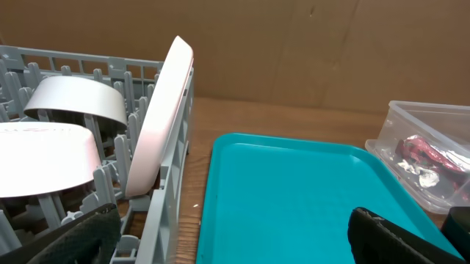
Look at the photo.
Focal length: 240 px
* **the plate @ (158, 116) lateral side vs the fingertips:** left
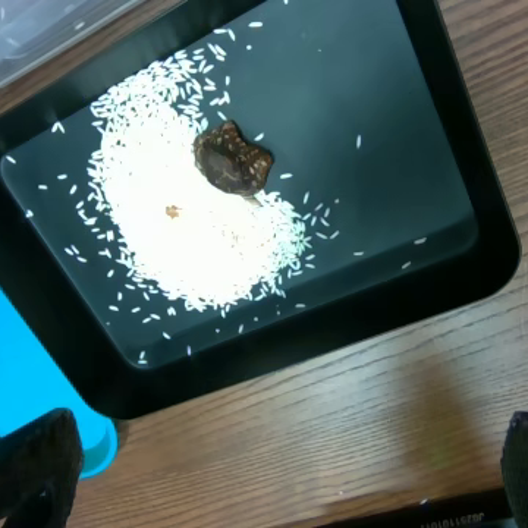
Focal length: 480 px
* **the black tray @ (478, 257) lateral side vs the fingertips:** right
